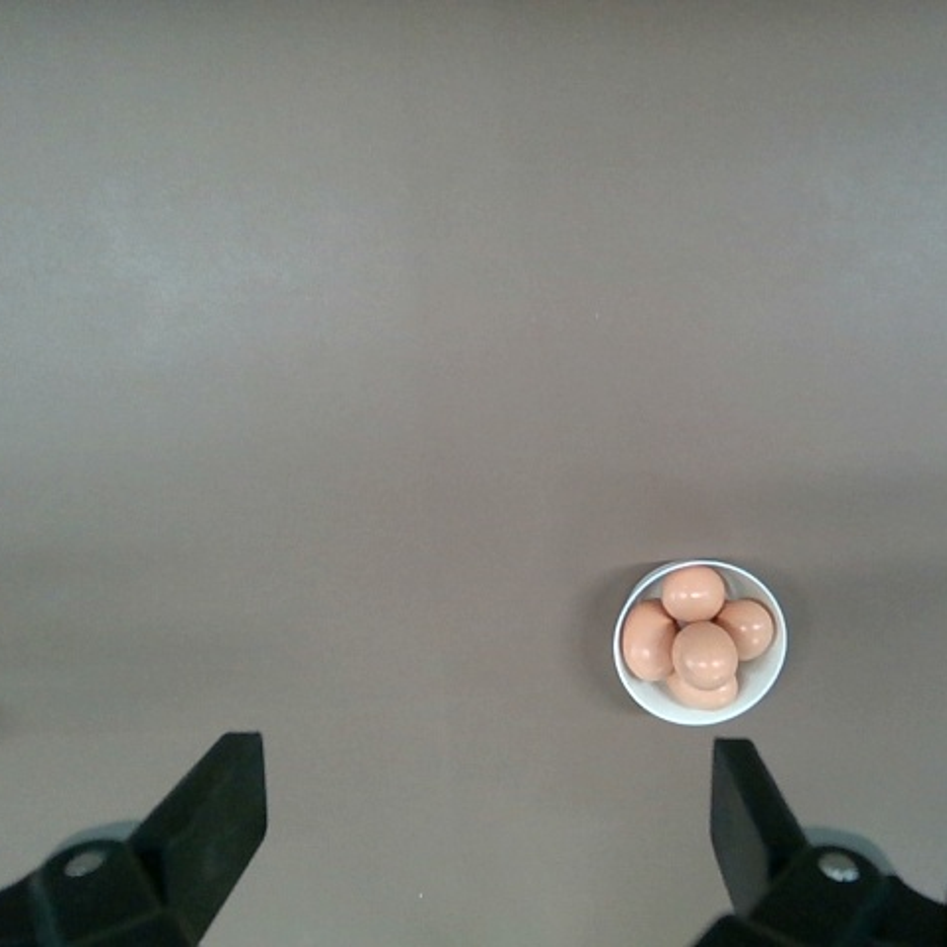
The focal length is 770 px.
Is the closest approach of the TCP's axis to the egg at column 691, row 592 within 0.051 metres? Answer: no
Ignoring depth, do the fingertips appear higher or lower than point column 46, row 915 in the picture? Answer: higher
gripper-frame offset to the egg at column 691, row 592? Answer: right 0.111 metres, down 0.057 metres, forward 0.339 metres
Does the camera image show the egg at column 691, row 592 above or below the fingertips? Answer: above
